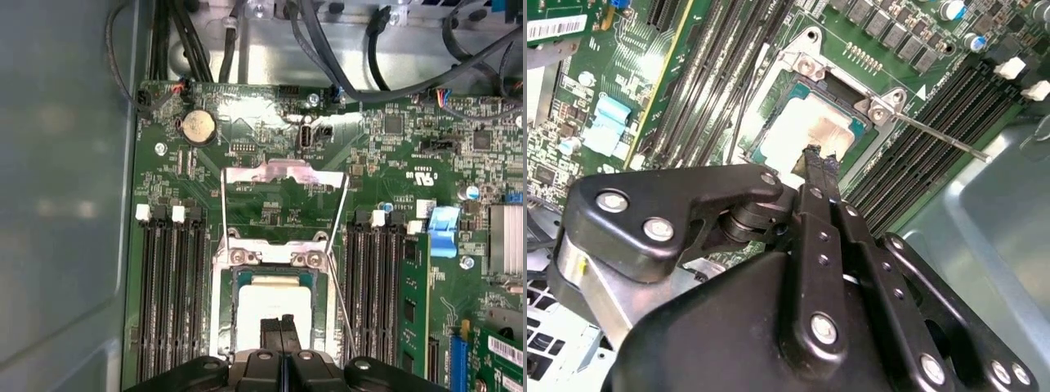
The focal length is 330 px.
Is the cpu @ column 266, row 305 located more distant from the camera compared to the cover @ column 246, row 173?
yes
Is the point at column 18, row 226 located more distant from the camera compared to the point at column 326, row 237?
no
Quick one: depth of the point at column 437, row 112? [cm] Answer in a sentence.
The z-distance from the camera to the point at column 437, row 112 is 20.7 centimetres.
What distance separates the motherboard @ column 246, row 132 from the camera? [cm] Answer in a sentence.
The photo places the motherboard @ column 246, row 132 at a depth of 20.4 centimetres.
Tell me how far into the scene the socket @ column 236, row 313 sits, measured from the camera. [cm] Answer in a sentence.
Measured from the camera, the socket @ column 236, row 313 is 19.5 centimetres away.
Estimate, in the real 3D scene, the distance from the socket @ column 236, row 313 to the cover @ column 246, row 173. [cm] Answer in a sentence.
The actual distance between the socket @ column 236, row 313 and the cover @ column 246, row 173 is close to 9.1 centimetres.
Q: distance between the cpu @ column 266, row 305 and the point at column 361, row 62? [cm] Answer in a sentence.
The direct distance between the cpu @ column 266, row 305 and the point at column 361, row 62 works out to 17.2 centimetres.
